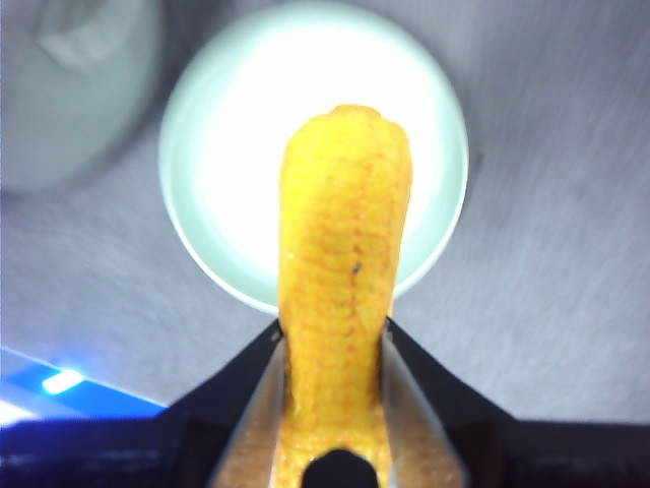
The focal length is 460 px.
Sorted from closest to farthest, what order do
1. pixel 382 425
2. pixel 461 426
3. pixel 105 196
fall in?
pixel 461 426 → pixel 382 425 → pixel 105 196

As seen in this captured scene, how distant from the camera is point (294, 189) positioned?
0.111m

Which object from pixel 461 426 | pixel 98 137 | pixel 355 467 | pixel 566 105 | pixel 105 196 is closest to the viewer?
pixel 461 426

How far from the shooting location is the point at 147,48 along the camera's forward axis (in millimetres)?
272

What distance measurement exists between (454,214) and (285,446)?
21.4 centimetres

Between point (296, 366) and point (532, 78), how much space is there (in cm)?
27.3

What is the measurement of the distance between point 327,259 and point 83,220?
0.296m

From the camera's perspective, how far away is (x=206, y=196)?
0.321 meters

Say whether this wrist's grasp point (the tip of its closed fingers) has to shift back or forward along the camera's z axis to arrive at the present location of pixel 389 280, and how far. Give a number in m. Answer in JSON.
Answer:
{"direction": "back", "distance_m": 0.019}

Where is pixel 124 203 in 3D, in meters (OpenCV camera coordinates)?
(-0.152, -0.028, 0.336)

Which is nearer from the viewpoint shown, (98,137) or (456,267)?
(98,137)

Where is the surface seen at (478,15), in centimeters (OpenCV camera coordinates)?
(9.5, -14.8, 30.1)

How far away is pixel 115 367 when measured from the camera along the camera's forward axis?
1.166 feet

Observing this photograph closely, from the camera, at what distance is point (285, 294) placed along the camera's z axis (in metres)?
0.115

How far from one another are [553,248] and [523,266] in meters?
0.023

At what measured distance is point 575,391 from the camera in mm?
331

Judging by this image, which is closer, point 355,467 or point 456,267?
point 355,467

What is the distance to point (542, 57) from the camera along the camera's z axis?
30.1 cm

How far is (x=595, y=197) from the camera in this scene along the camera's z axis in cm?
31.0

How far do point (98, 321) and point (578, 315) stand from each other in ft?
1.157

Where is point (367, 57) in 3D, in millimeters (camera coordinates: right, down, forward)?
(22, -119, 296)

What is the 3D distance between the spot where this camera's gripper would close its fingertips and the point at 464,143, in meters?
0.195

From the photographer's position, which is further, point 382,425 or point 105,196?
point 105,196

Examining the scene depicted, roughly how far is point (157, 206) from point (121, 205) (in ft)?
0.090

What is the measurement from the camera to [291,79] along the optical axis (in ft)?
1.009

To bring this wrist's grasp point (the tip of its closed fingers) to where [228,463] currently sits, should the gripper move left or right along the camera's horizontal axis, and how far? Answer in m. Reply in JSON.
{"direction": "left", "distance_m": 0.017}

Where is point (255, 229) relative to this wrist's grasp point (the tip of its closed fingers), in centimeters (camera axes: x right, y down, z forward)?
(-5.5, -3.5, 19.2)
